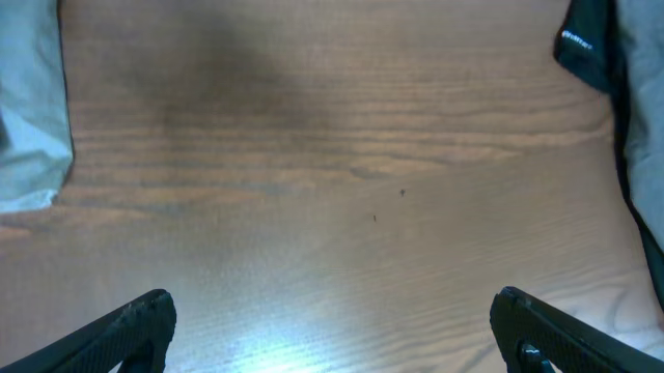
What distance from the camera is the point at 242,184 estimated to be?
0.911ft

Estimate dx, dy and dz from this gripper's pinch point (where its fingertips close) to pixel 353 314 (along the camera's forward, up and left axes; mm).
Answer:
(197, -77, -17)

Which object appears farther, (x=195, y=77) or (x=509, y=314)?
(x=195, y=77)

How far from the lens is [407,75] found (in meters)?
0.343

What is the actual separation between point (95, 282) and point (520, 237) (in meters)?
0.388

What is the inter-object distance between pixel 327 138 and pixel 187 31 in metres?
0.148

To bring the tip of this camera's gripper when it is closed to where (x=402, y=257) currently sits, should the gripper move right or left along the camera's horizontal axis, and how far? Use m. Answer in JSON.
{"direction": "right", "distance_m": 0.063}

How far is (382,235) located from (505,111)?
208 mm

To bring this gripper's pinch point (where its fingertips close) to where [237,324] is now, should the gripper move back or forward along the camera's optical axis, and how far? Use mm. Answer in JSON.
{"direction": "forward", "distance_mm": 167}

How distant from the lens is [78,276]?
9.23 inches

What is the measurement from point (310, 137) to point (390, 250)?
12.6 centimetres

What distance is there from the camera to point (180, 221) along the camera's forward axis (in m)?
0.260

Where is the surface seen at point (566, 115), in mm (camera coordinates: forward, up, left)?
(406, 87, -282)

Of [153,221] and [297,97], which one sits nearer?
[153,221]

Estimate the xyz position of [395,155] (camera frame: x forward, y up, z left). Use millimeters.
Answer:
(326, 30, -58)

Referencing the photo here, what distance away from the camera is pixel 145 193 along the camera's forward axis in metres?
0.255

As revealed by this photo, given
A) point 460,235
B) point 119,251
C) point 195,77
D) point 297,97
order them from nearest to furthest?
1. point 119,251
2. point 195,77
3. point 297,97
4. point 460,235

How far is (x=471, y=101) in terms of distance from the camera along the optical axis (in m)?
0.363

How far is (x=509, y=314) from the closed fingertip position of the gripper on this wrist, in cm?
4.7

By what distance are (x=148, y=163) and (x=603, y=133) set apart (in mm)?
512

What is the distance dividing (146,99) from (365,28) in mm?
213

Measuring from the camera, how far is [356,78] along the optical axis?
1.063 feet

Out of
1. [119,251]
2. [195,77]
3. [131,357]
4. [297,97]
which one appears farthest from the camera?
[297,97]

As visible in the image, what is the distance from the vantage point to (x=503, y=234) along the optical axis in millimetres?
352

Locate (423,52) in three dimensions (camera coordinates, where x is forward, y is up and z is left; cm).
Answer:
(35.3, 14.2, -9.3)

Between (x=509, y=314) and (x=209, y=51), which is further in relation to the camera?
(x=209, y=51)

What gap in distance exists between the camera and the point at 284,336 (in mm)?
272
